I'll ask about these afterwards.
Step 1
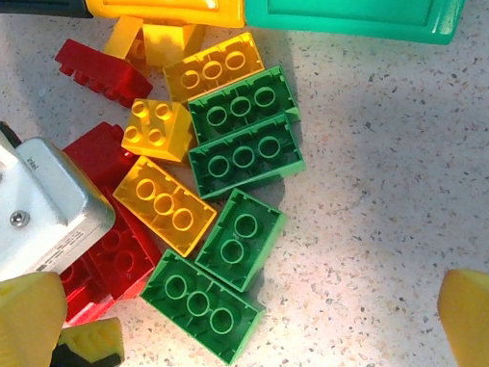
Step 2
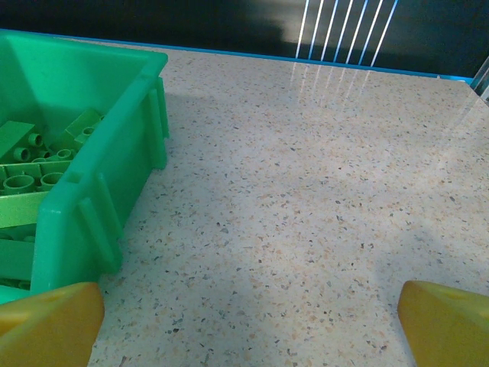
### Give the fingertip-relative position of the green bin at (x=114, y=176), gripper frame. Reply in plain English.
It needs 74 mm left, 4 mm up and 83 mm forward.

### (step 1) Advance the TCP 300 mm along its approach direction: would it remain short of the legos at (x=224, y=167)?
no

